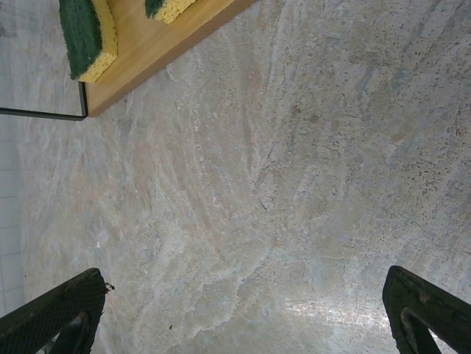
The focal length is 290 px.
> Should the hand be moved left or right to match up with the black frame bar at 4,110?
left
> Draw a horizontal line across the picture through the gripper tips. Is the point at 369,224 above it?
yes
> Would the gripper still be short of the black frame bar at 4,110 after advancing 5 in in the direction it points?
yes
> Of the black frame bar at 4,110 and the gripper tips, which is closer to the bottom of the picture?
the gripper tips
